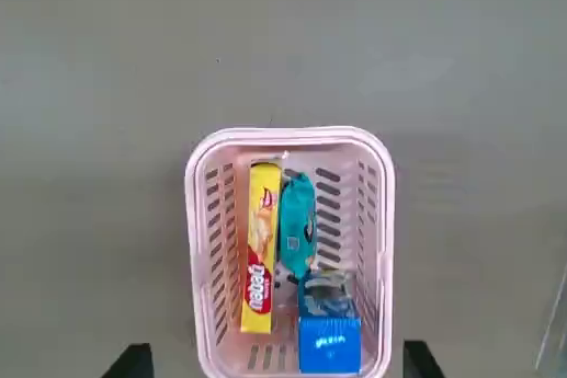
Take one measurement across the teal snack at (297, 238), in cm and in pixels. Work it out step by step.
Real size ≈ 12.8 cm
Edge pixels: (297, 175), (297, 278)
Size in the image = 278 − 175 = 103 px
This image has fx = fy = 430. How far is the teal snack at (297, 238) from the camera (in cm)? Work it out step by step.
Distance = focal length × real size ÷ size in the image = 430 × 12.8 ÷ 103 = 53.4 cm
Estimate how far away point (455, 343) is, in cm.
59.0
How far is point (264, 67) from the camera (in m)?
0.53
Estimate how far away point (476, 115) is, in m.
0.53
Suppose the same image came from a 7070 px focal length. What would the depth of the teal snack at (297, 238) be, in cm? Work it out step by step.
Distance = focal length × real size ÷ size in the image = 7070 × 12.8 ÷ 103 = 878.6 cm
